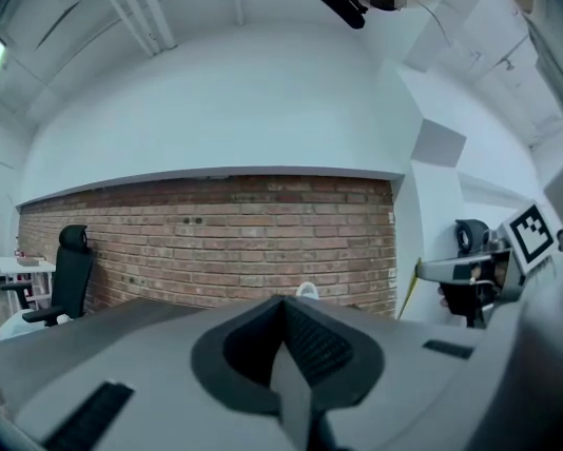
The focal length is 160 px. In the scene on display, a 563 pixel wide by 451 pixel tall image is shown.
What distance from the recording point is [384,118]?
717 mm

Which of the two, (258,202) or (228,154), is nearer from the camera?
(228,154)

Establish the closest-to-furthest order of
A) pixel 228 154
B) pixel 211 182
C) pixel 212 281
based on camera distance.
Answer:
pixel 228 154 → pixel 212 281 → pixel 211 182

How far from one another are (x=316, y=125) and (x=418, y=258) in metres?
0.817

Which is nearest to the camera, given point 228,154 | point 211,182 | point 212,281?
point 228,154

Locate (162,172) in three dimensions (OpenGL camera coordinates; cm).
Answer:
(-58.6, 25.6, -65.7)

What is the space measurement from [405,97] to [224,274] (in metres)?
1.298

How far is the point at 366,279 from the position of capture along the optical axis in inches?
29.55

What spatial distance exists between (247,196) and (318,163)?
383mm

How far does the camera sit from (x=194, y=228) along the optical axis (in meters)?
0.763

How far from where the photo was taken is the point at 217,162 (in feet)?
2.165

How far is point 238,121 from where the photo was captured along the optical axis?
68.7 centimetres

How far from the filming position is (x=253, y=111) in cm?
69.5

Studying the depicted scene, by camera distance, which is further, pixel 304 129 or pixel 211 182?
pixel 211 182

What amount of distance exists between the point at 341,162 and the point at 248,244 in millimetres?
586

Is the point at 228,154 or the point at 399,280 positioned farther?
the point at 399,280

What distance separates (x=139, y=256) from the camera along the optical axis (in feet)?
2.414

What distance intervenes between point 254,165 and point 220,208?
0.282 meters

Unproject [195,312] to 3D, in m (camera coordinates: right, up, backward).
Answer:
(-0.401, -0.410, -0.648)

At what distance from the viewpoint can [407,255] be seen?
68.9 cm

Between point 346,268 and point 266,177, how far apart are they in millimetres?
619

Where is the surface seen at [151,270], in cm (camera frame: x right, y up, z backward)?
(-71.8, -25.4, -72.9)

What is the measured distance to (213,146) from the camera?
668 mm
